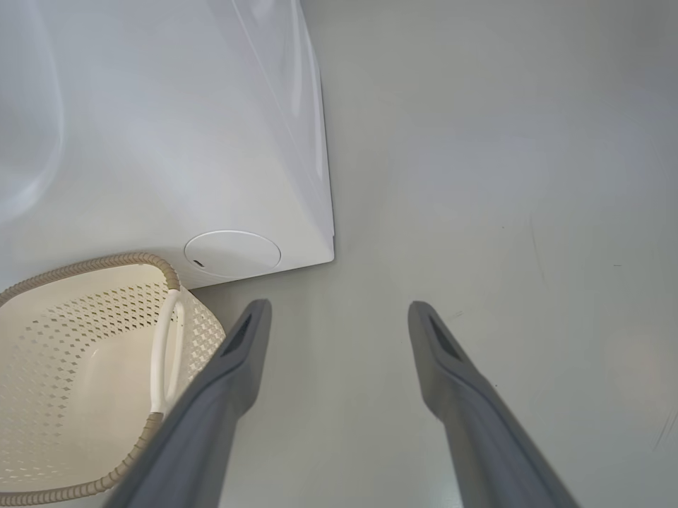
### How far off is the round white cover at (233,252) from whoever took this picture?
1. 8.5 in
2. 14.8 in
2

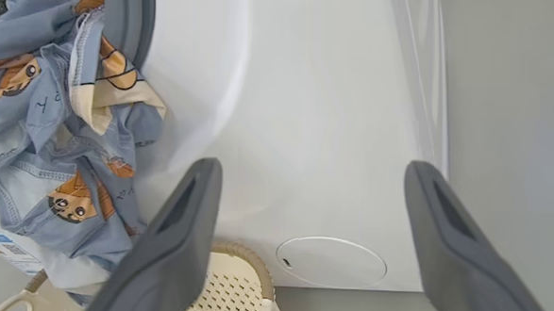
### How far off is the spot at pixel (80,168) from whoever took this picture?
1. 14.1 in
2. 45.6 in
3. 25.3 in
1

